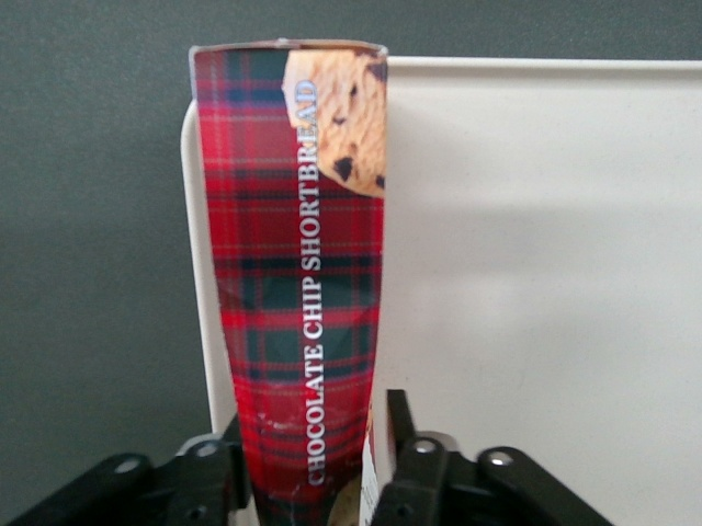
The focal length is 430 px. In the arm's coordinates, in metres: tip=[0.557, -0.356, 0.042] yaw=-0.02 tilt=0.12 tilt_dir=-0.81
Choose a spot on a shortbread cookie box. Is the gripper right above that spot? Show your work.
Shortbread cookie box: pixel (302, 275)
Going straight down, the gripper lands at: (322, 404)
Offset right in the image ≈ -0.004 m
Offset up in the image ≈ 0.065 m
Image right, in the arm's axes = (cos(yaw), sin(yaw)) = (cos(-0.02), sin(-0.02)) = (1.000, -0.020)
Image up, in the arm's axes = (-sin(yaw), cos(yaw)) = (0.020, 1.000)
Move = offset right × image right + offset up × image up = -0.004 × (1.000, -0.020) + 0.065 × (0.020, 1.000) = (-0.003, 0.065) m
New position = tip + move = (0.557, -0.356) + (-0.003, 0.065) = (0.554, -0.291) m
Distance to move = √((-0.003)² + 0.065²) = 0.065 m
Lined up (within 0.02 m)? 0.065 ≥ 0.02, so no
